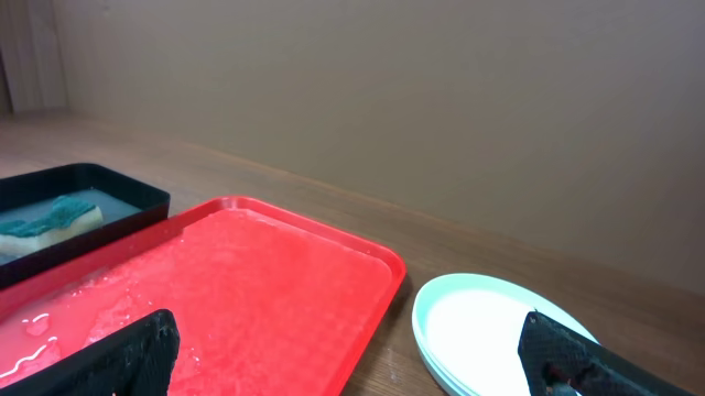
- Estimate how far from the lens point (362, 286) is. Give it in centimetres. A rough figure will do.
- 41 cm or so.
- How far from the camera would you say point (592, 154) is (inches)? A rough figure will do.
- Approximately 20 in.
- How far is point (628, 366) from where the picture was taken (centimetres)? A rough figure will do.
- 6 cm from the camera.
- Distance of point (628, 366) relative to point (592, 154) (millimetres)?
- roughly 547 mm
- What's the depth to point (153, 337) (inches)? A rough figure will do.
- About 3 in.
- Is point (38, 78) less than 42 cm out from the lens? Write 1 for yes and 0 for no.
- 0
